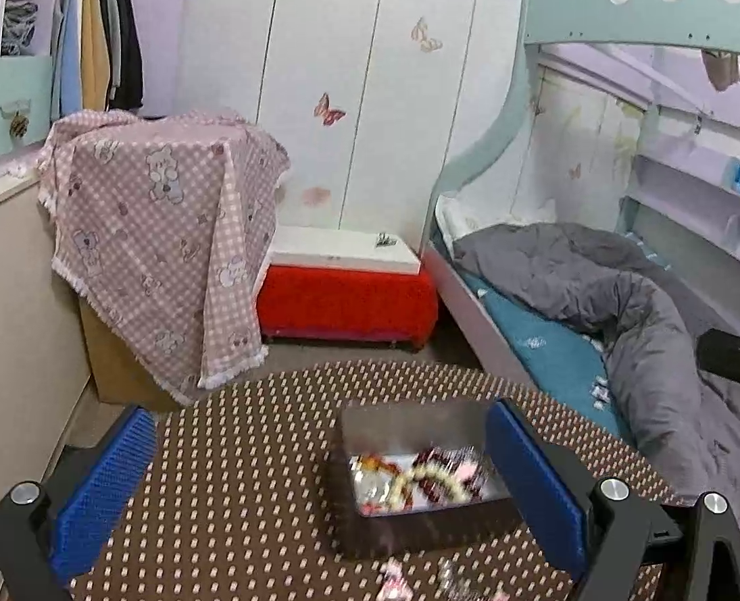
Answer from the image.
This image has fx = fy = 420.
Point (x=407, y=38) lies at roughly 1.4m from the camera.
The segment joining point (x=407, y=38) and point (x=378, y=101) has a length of 0.3m.
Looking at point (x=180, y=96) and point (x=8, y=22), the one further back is point (x=180, y=96).
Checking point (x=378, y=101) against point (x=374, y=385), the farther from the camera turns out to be point (x=378, y=101).
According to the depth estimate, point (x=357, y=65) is 1.4m from the camera.
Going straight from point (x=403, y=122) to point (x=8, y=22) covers 1.4m.
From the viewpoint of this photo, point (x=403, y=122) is 1.6m away.
